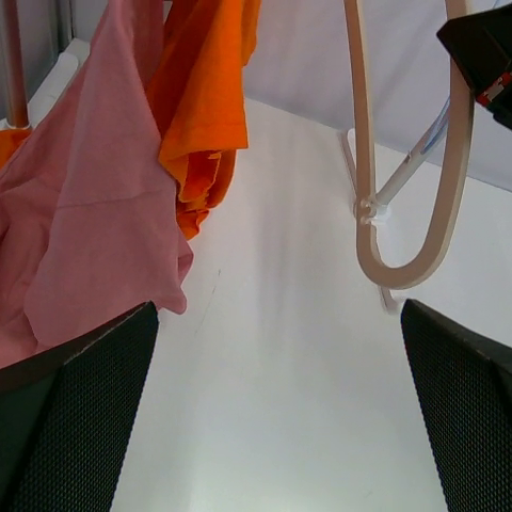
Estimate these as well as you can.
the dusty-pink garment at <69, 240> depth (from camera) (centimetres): 29.1
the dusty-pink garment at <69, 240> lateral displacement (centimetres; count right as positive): -14.8
